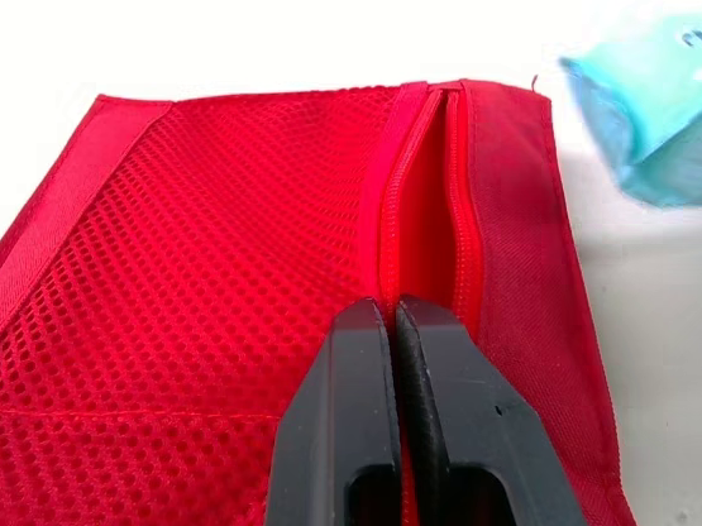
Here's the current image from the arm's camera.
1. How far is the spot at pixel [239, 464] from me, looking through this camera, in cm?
around 10.1 cm
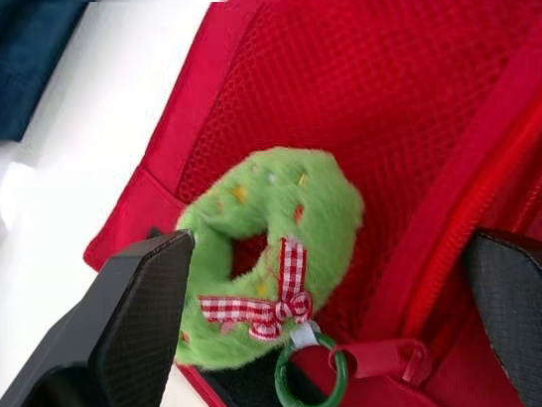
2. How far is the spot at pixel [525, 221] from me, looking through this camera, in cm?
around 9.0 cm
